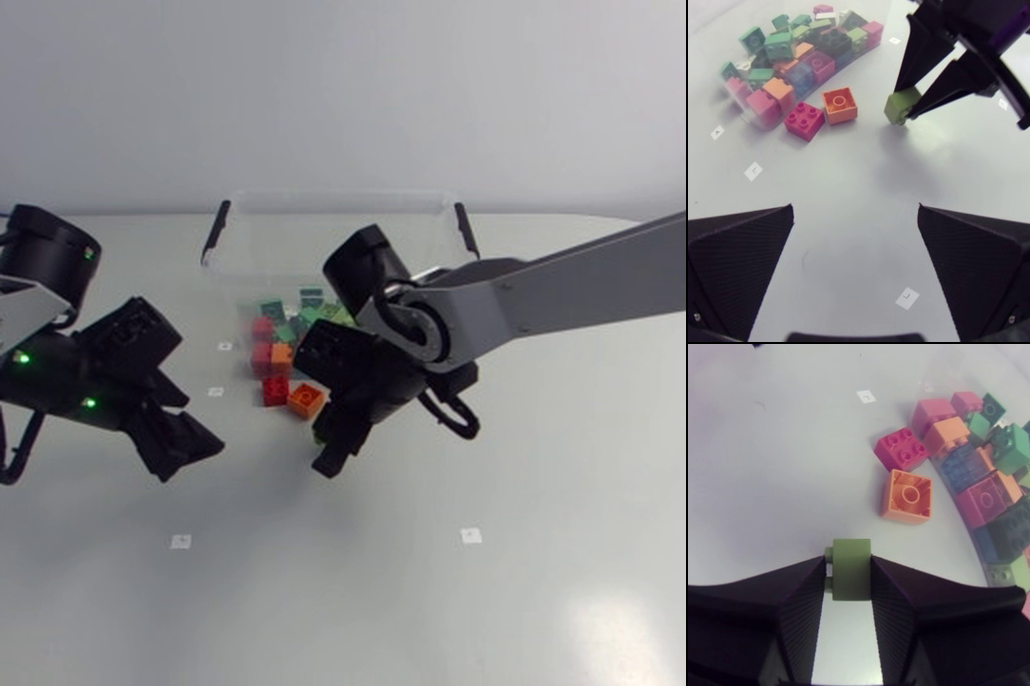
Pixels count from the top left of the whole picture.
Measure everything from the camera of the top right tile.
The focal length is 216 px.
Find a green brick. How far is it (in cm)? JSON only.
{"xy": [899, 104], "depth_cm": 19.1}
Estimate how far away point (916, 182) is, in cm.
20.7
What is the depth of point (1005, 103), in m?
0.257
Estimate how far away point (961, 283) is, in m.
0.062
